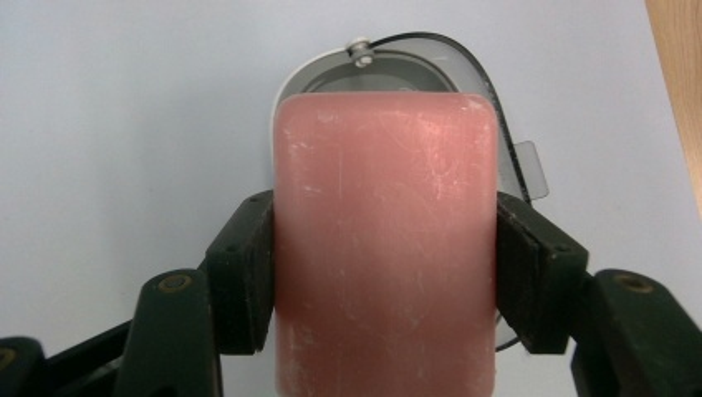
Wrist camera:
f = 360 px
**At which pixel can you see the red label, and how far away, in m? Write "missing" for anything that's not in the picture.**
missing

